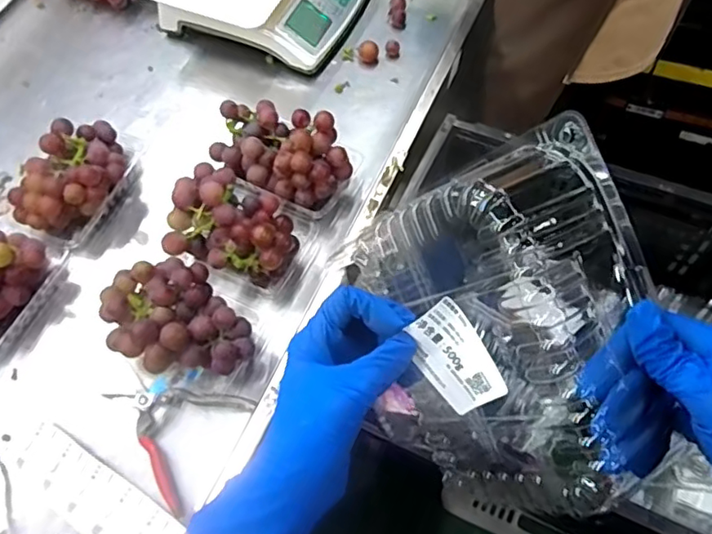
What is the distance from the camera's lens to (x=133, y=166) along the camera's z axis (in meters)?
0.781

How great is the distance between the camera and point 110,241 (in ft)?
2.444

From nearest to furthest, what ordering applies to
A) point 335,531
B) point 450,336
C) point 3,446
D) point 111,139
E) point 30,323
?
1. point 450,336
2. point 3,446
3. point 30,323
4. point 111,139
5. point 335,531

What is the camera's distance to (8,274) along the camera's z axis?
0.653 meters

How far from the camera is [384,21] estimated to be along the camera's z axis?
888 mm

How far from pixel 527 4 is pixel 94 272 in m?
0.696

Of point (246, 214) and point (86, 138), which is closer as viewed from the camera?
point (246, 214)

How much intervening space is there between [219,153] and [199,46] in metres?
0.271

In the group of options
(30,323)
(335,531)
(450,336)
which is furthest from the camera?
(335,531)

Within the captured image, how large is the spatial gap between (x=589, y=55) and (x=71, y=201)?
727 mm

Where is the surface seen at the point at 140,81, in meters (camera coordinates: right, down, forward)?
(-0.329, -0.283, 0.875)

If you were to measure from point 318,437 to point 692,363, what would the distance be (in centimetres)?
18.1

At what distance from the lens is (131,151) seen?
31.18 inches

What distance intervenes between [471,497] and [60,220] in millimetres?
990

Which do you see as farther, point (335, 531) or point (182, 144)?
point (335, 531)

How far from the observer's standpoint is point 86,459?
23.35 inches

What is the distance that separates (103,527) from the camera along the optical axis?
0.559 metres

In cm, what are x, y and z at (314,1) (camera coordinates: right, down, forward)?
(-6.1, -39.5, 85.1)

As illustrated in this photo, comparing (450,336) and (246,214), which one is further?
(246,214)

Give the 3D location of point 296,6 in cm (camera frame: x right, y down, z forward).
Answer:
(-8.6, -37.8, 83.3)

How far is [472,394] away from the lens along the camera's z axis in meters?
0.309

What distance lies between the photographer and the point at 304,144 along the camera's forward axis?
67.5 centimetres

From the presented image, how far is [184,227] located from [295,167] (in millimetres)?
150
